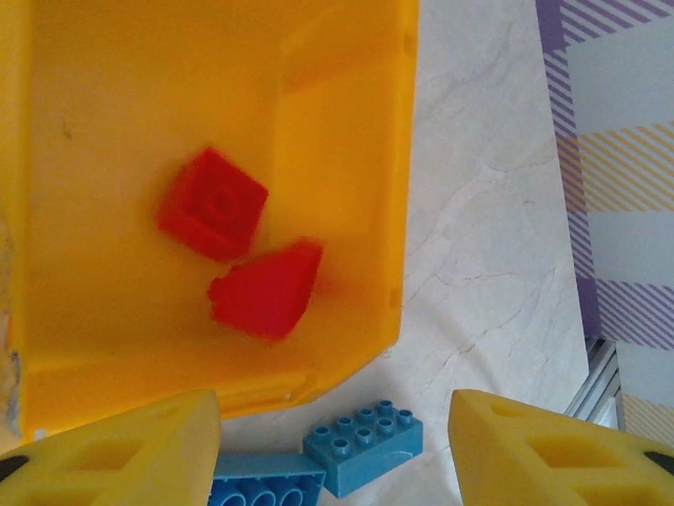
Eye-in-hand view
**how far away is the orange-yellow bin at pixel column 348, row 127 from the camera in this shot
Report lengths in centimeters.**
Roughly 16.2 cm.

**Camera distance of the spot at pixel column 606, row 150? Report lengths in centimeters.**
Around 41.7 cm.

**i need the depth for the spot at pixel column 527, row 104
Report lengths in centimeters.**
33.8 cm.

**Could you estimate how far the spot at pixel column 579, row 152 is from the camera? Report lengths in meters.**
Roughly 0.435 m.

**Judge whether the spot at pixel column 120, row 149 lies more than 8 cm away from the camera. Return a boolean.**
true

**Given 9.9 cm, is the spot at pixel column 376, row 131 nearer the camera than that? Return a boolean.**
false

